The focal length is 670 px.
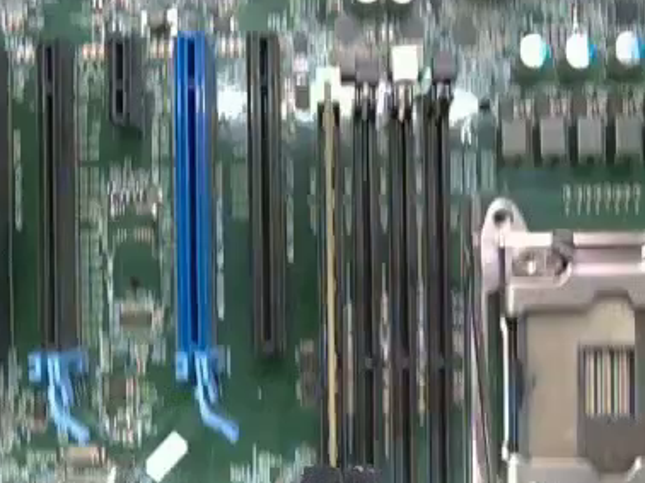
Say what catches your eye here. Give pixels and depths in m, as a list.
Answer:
- open processor socket (608, 371): 0.190 m

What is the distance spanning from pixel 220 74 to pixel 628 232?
0.13m

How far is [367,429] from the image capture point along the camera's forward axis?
18.9cm

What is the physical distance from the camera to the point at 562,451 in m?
0.19

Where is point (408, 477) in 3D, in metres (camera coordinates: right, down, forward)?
(0.024, 0.067, 0.188)

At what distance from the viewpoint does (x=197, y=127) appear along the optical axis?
0.19 meters

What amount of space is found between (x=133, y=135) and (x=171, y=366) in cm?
6.9

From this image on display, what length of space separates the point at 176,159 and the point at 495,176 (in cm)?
9.2

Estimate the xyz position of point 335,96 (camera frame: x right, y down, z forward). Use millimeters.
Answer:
(3, -41, 194)

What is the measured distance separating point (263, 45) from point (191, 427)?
0.11m

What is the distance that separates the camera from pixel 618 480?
186 millimetres

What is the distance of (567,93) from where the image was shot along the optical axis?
0.20 m

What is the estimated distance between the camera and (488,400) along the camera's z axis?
0.19m

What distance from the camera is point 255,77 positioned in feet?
0.64

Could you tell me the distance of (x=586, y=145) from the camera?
0.626 feet
